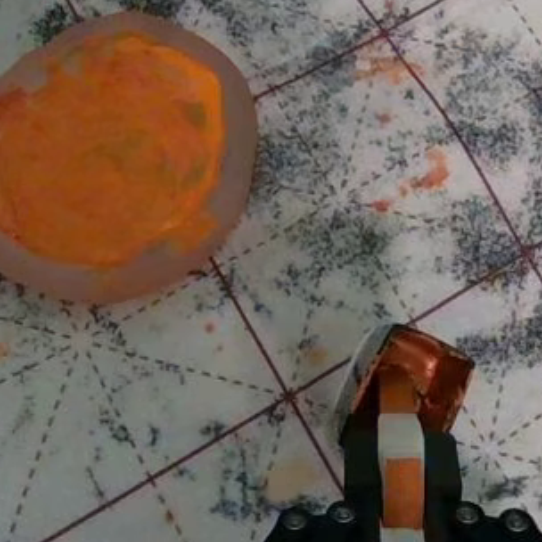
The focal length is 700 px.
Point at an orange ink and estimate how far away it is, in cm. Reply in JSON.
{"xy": [95, 166], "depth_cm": 23.1}
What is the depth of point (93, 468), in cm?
21.8
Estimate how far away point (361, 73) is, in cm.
26.6
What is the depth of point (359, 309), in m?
0.241
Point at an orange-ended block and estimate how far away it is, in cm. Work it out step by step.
Location: (403, 494)
Edge pixels: (402, 459), (402, 526)
Span in pixels = 526 - 459 = 67 px
Real span ≈ 1.4 cm
Depth = focal length * real span / span in pixels = 700 * 1.4 / 67 = 14.6 cm
